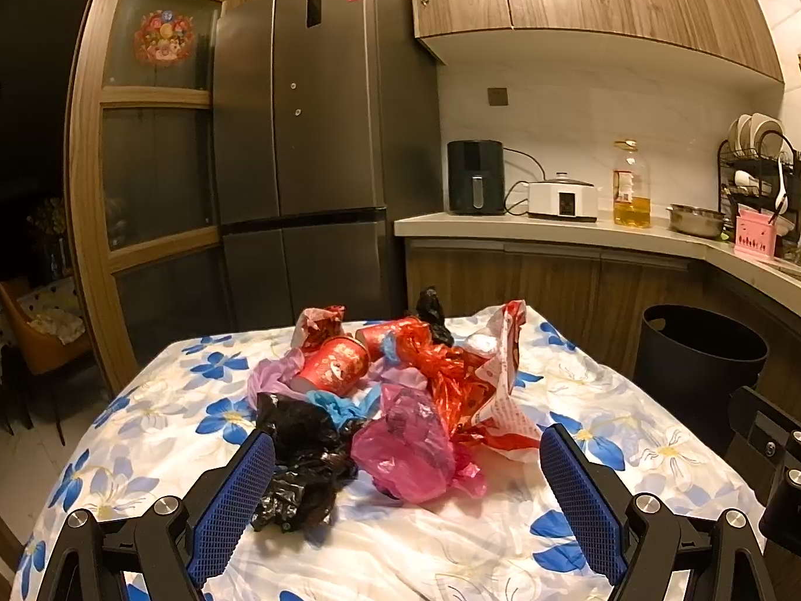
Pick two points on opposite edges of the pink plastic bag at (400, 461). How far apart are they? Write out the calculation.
Physical size ≈ 6.6 cm
Opposite edges: (374, 480), (445, 430)
Size in pixels = √((445 − 374)² + (480 − 430)²) = 87 px
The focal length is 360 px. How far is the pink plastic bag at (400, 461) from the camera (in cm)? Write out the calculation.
Distance = focal length × physical size ÷ size in pixels = 360 × 6.6 ÷ 87 = 27.3 cm
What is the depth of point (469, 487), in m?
0.26
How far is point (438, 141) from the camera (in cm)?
140.6
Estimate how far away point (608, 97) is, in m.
1.09
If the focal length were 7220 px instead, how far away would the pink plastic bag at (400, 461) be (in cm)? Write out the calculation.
Distance = focal length × physical size ÷ size in pixels = 7220 × 6.6 ÷ 87 = 547.7 cm
